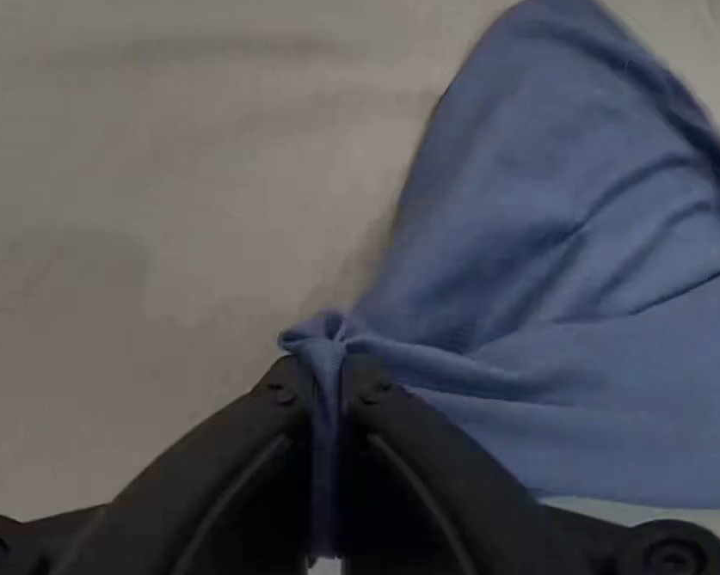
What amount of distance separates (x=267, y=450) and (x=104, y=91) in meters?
0.206

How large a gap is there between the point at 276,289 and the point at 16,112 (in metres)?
0.148

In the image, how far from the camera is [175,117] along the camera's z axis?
221 mm

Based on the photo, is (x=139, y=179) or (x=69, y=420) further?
(x=139, y=179)

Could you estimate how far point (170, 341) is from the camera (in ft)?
0.601

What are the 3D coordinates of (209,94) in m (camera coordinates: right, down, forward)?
(-0.080, -0.100, 0.235)

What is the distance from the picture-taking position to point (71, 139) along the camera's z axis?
0.190 m

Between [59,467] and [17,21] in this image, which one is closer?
[59,467]

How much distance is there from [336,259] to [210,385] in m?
0.085

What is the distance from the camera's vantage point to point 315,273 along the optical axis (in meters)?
0.225

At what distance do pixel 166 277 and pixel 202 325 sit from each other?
0.082 ft

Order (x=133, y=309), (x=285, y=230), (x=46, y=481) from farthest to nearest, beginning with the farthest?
(x=285, y=230) > (x=133, y=309) > (x=46, y=481)

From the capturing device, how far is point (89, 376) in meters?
0.163

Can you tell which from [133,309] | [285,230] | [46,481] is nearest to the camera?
[46,481]

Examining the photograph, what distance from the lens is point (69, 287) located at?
170 mm

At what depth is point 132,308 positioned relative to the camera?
0.180 m

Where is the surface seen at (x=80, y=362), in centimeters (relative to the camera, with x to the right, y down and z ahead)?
(-10.1, 3.3, 16.3)

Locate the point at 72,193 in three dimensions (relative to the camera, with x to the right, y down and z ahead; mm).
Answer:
(-122, -34, 182)

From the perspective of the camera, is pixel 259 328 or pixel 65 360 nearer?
pixel 65 360

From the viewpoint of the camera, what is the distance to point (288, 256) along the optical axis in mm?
223

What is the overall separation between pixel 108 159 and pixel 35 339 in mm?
89

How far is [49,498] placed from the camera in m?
0.141

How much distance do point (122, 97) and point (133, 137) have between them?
26 millimetres
